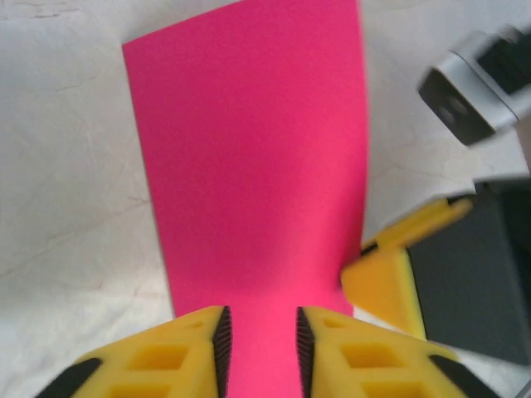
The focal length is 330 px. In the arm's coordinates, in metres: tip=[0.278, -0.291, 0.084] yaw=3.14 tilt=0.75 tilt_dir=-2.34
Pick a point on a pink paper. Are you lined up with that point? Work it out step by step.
Pink paper: pixel (247, 90)
Going straight down, the gripper lands at: (184, 285)
Offset right in the image ≈ 0.024 m
Offset up in the image ≈ 0.090 m
Image right, in the arm's axes = (cos(yaw), sin(yaw)) = (cos(3.14), sin(3.14)) = (-1.000, 0.002)
Image up, in the arm's axes = (-sin(yaw), cos(yaw)) = (-0.002, -1.000)
Move = offset right × image right + offset up × image up = 0.024 × (-1.000, 0.002) + 0.090 × (-0.002, -1.000) = (-0.024, -0.090) m
Goal = tip + move = (0.278, -0.291) + (-0.024, -0.090) = (0.254, -0.381) m
Length of the move = √((-0.024)² + (-0.090)²) = 0.093 m
Lined up (within 0.02 m)? 0.093 ≥ 0.02, so no
